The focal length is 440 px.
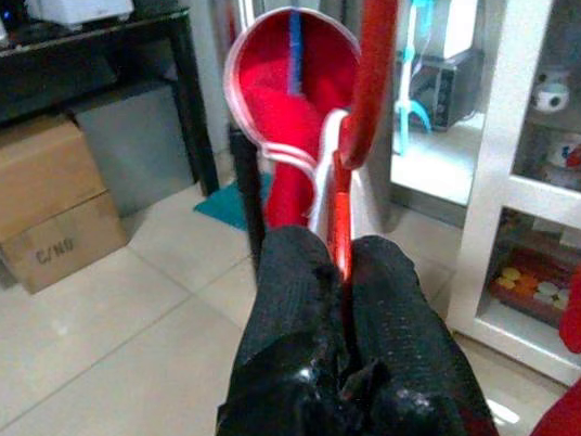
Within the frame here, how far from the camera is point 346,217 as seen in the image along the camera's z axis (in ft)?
0.303

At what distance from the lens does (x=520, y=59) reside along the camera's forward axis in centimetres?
65.1

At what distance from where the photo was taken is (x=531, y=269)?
0.918 metres

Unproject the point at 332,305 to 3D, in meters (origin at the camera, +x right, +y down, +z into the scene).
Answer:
(0.007, 0.014, 0.069)

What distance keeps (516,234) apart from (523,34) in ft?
1.229

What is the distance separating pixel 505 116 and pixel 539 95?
0.230 feet

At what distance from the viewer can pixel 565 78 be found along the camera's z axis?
70.8 cm

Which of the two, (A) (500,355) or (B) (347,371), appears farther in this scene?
(A) (500,355)

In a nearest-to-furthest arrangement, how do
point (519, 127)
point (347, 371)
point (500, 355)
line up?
point (347, 371) → point (519, 127) → point (500, 355)

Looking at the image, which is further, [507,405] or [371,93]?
[507,405]

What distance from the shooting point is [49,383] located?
1.013 metres

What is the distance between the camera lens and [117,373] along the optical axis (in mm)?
1018

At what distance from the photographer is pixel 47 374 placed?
103.2 centimetres

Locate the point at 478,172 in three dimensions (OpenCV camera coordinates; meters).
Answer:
(0.342, -0.082, 0.785)

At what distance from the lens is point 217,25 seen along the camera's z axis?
0.319 m

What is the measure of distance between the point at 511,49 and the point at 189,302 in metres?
0.934

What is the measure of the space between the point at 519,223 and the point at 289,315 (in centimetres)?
88.0
